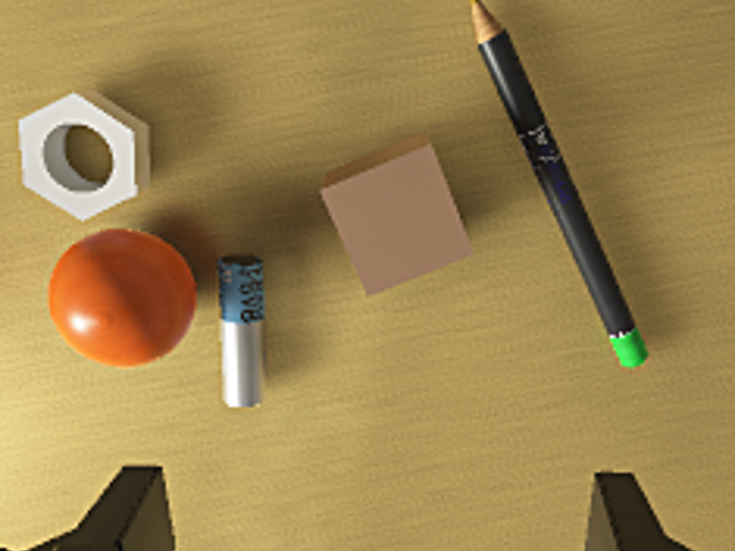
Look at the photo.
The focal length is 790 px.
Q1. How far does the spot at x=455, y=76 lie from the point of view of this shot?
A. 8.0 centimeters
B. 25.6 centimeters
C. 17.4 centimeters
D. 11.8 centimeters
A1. B. 25.6 centimeters

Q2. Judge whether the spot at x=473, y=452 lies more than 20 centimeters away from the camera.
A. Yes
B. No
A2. A. Yes

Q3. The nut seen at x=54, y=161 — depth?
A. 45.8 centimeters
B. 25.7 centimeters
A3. B. 25.7 centimeters

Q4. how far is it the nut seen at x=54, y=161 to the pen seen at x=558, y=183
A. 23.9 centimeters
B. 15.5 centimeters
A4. B. 15.5 centimeters

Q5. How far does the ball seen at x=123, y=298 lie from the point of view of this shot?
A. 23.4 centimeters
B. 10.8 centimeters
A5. A. 23.4 centimeters

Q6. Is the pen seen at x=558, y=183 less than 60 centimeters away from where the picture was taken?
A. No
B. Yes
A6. B. Yes

